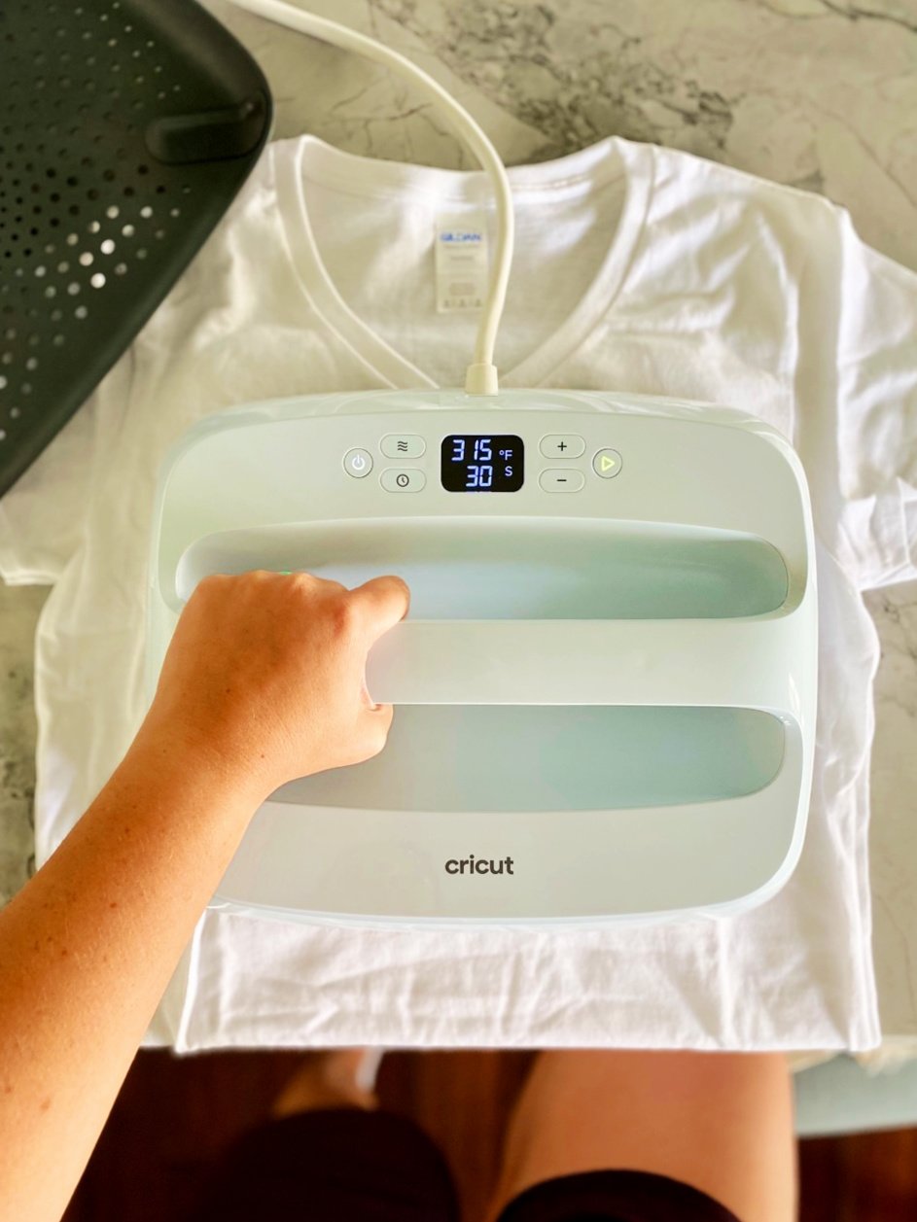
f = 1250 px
<question>Please compare the heat press handle located at (x=587, y=662) and the garment tag located at (x=461, y=262) and say which is nearer to the camera.</question>
<answer>heat press handle</answer>
<question>How much distance separates the camera from the shirt neckline located at (x=462, y=191) in millimeters? Just the number.</question>
<answer>693</answer>
<question>Can you tell if the surface at (x=207, y=500) is more than 350 mm away from the camera? Return a boolean.</question>
<answer>True</answer>
<question>Please tell me the depth of the surface at (x=390, y=490) as seen from the camera. Measure in millimeters. Just the number.</question>
<answer>574</answer>
<question>Estimate the distance between the camera and the surface at (x=11, y=317). Measure in millimeters. Just the number.</question>
<answer>663</answer>
<question>what depth is the surface at (x=752, y=722) at
Measure in millimeters. Just the number.</question>
<answer>587</answer>
<question>Distance, the heat press handle located at (x=587, y=662) to the shirt neckline located at (x=462, y=191) in millimeters? Just the number.</question>
<answer>296</answer>
